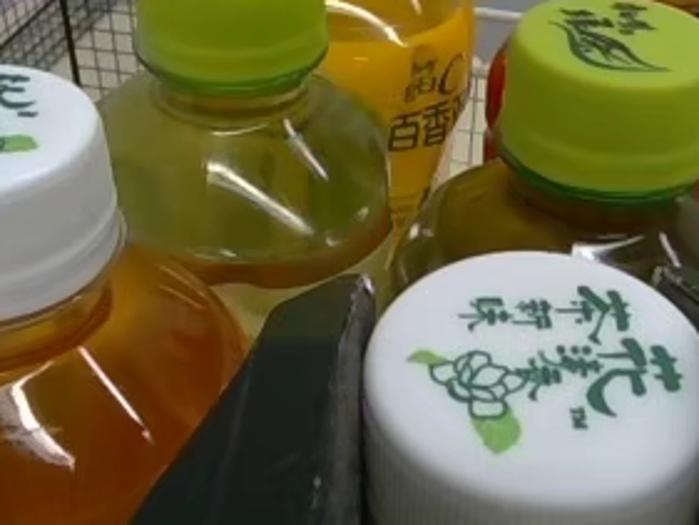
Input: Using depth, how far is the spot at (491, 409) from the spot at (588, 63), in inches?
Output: around 2.3 in
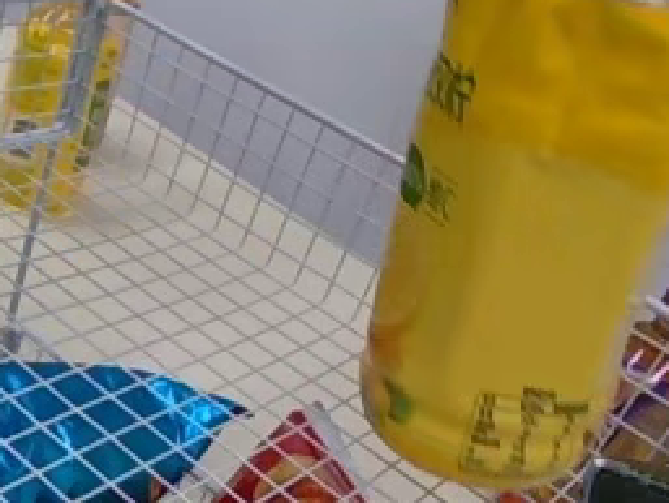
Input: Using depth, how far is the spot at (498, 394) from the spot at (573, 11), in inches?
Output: around 3.1 in
